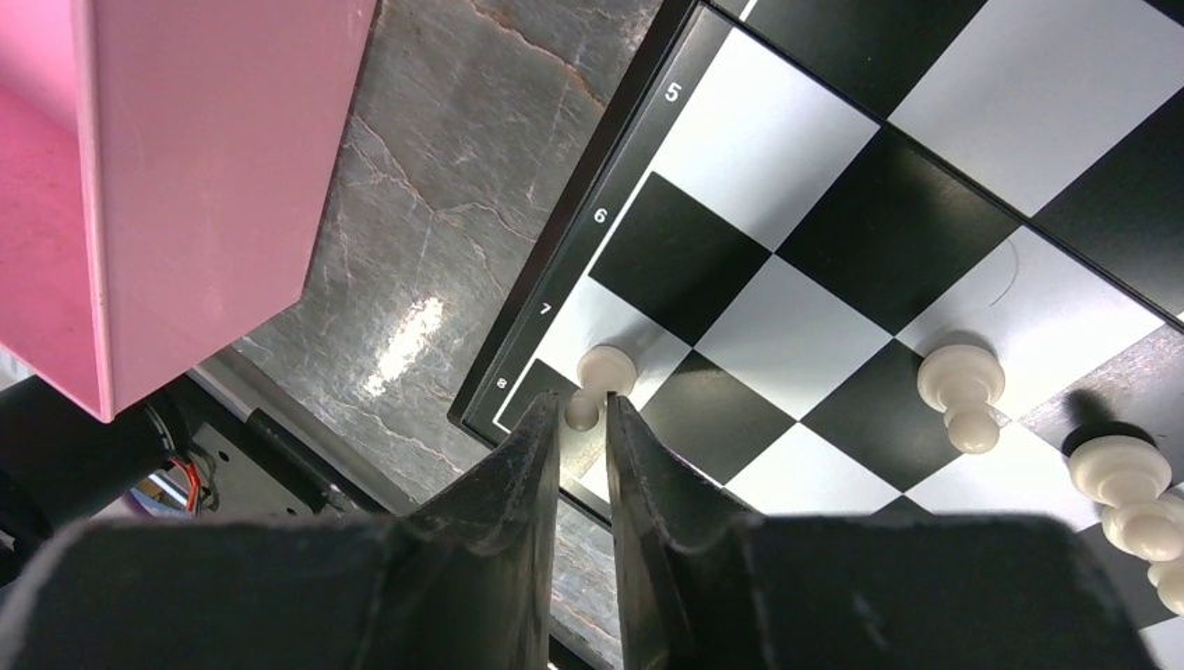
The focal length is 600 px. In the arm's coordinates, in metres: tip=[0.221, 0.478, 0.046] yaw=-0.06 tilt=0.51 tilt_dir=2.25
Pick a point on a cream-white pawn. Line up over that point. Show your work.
Cream-white pawn: at (1120, 471)
Going straight down, the gripper lands at: (582, 405)
Gap right in the picture: about 0.112 m
Gap up in the picture: about 0.006 m, ignoring height (the point only appears below the landing spot because of the viewpoint)
Picture right, in the arm's axes = (cos(yaw), sin(yaw)) = (cos(-0.06), sin(-0.06)) = (0.998, -0.060)
Picture up, in the arm's axes = (-sin(yaw), cos(yaw)) = (0.060, 0.998)
Move = gap right * picture right + gap up * picture up = 0.112 * (0.998, -0.060) + 0.006 * (0.060, 0.998) = (0.112, -0.001) m
Target = tip + move = (0.221, 0.478) + (0.112, -0.001) = (0.333, 0.477) m
Distance to move = sqrt(0.112^2 + (-0.001)^2) = 0.112 m
Lined up to begin with (within 0.02 m)? 0.112 >= 0.02, so no
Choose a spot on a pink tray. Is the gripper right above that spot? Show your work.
Pink tray: at (175, 98)
Going straight down, the gripper lands at: (582, 405)
Gap right in the picture: about -0.069 m
Gap up in the picture: about 0.073 m
Picture right, in the arm's axes = (cos(yaw), sin(yaw)) = (cos(-0.06), sin(-0.06)) = (0.998, -0.060)
Picture up, in the arm's axes = (-sin(yaw), cos(yaw)) = (0.060, 0.998)
Move = gap right * picture right + gap up * picture up = -0.069 * (0.998, -0.060) + 0.073 * (0.060, 0.998) = (-0.064, 0.077) m
Target = tip + move = (0.221, 0.478) + (-0.064, 0.077) = (0.157, 0.555) m
Distance to move = sqrt((-0.064)^2 + 0.077^2) = 0.100 m
Lined up (within 0.02 m)? 0.100 >= 0.02, so no
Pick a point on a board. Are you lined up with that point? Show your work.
Board: at (881, 189)
Going straight down, the gripper lands at: (582, 405)
Gap right in the picture: about 0.058 m
Gap up in the picture: about 0.057 m
Picture right, in the arm's axes = (cos(yaw), sin(yaw)) = (cos(-0.06), sin(-0.06)) = (0.998, -0.060)
Picture up, in the arm's axes = (-sin(yaw), cos(yaw)) = (0.060, 0.998)
Move = gap right * picture right + gap up * picture up = 0.058 * (0.998, -0.060) + 0.057 * (0.060, 0.998) = (0.061, 0.053) m
Target = tip + move = (0.221, 0.478) + (0.061, 0.053) = (0.282, 0.531) m
Distance to move = sqrt(0.061^2 + 0.053^2) = 0.081 m
Lined up (within 0.02 m)? 0.081 >= 0.02, so no
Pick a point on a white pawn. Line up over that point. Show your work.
White pawn: at (959, 376)
Going straight down, the gripper lands at: (582, 405)
Gap right in the picture: about 0.080 m
Gap up in the picture: about 0.021 m
Picture right, in the arm's axes = (cos(yaw), sin(yaw)) = (cos(-0.06), sin(-0.06)) = (0.998, -0.060)
Picture up, in the arm's axes = (-sin(yaw), cos(yaw)) = (0.060, 0.998)
Move = gap right * picture right + gap up * picture up = 0.080 * (0.998, -0.060) + 0.021 * (0.060, 0.998) = (0.081, 0.016) m
Target = tip + move = (0.221, 0.478) + (0.081, 0.016) = (0.302, 0.494) m
Distance to move = sqrt(0.081^2 + 0.016^2) = 0.083 m
Lined up to begin with (within 0.02 m)? 0.083 >= 0.02, so no
